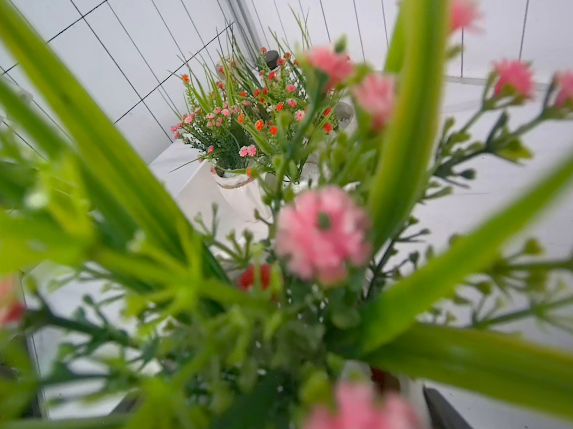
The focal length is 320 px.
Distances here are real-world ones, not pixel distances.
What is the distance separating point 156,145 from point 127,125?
74 millimetres

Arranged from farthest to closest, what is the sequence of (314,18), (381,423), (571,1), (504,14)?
(314,18) > (504,14) > (571,1) > (381,423)

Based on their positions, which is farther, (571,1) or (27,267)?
(571,1)

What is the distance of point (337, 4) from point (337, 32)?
4.8 centimetres

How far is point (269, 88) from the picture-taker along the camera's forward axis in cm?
37.8

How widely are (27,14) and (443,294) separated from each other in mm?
766

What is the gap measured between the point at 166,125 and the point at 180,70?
0.119 meters

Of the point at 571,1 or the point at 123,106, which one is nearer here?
the point at 571,1

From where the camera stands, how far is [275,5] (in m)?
0.707

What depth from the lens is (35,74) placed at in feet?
0.180

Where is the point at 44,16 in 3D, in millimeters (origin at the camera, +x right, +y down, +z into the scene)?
(-428, -327, 573)

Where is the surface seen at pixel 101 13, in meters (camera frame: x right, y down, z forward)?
(-0.355, -0.360, 0.623)

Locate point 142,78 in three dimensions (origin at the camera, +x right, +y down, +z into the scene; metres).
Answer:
(-0.313, -0.273, 0.701)

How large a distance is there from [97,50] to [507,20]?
69.7cm

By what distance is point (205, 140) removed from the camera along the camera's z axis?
41.4cm

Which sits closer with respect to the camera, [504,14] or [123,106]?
[504,14]

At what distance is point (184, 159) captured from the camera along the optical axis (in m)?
0.681

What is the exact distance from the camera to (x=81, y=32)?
0.614 meters

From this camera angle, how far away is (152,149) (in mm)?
758

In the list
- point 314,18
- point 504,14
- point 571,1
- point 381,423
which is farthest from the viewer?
point 314,18

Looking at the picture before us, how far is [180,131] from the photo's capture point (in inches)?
16.64

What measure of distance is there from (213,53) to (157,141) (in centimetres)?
23.9

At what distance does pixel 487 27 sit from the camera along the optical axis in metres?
0.459
